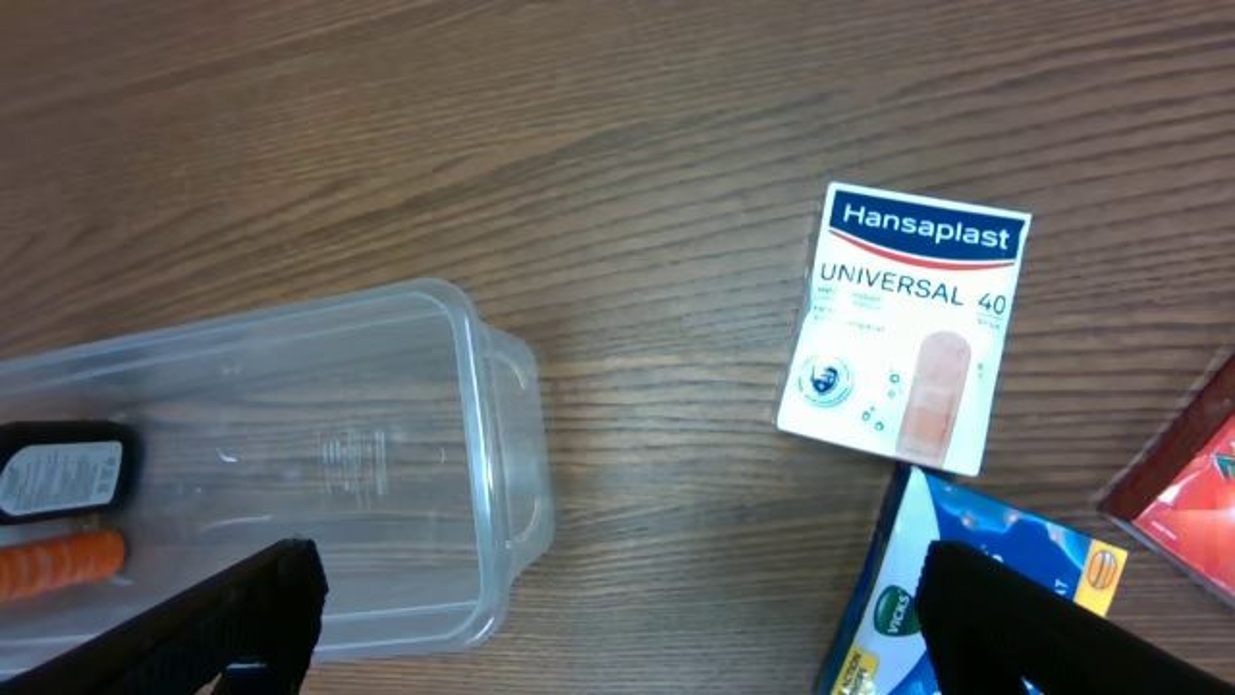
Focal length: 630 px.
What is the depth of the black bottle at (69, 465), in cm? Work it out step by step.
Actual span ~ 5.0 cm
Endpoints: (69, 421), (69, 516)
Apparent span = 516 - 421 = 95 px
Depth = focal length * actual span / apparent span = 630 * 5.0 / 95 = 33.2 cm
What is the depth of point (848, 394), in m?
0.251
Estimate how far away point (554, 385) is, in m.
0.321
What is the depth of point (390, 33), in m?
0.366
